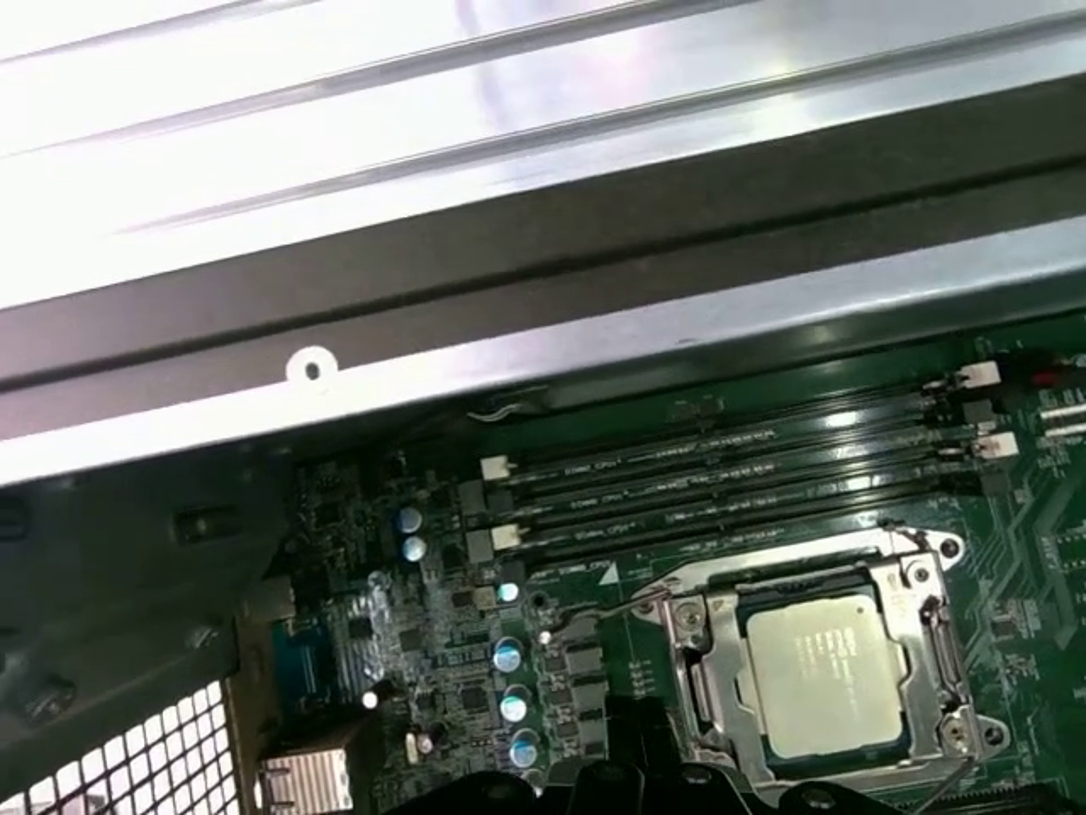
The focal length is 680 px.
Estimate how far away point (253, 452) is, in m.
0.159
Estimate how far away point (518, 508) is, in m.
0.214
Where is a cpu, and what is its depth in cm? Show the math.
Location: (827, 678)
Edges: (814, 599), (845, 751)
Size in pixels = sqrt((845 - 814)**2 + (751 - 599)**2) = 155 px
Real size ~ 4.4 cm
Distance = focal length * real size / size in pixels = 680 * 4.4 / 155 = 19.3 cm
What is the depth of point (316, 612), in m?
0.215
